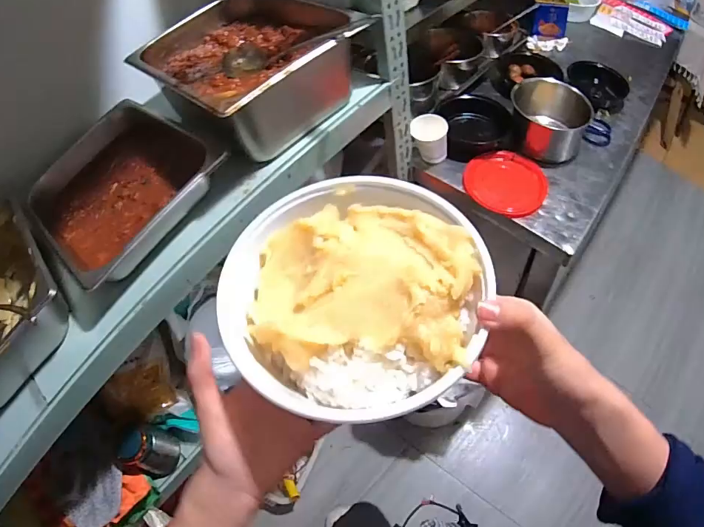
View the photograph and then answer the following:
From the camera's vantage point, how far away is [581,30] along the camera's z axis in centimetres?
118.9

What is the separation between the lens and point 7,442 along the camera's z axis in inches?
18.47

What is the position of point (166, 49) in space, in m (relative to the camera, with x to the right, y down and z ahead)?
(-0.322, -0.381, 0.688)

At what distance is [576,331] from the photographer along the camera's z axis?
1.58 metres

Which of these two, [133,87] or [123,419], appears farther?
[123,419]

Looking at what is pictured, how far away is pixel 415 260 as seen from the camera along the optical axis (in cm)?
27.6

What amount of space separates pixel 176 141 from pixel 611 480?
0.73 meters

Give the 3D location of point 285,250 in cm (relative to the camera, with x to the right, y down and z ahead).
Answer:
(-4.6, -0.9, 31.0)

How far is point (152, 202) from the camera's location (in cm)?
61.6

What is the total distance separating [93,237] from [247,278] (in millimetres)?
440

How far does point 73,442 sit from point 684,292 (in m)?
2.02

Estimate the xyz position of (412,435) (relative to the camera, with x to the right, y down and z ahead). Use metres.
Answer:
(0.197, 0.554, 1.390)

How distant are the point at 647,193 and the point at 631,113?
3.248 ft

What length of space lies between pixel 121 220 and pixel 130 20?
1.219 ft

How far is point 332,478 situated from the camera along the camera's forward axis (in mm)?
1401

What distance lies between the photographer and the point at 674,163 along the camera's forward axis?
1914 mm

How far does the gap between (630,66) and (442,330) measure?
1357 mm

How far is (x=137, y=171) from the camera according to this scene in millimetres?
652

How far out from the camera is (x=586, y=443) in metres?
0.26
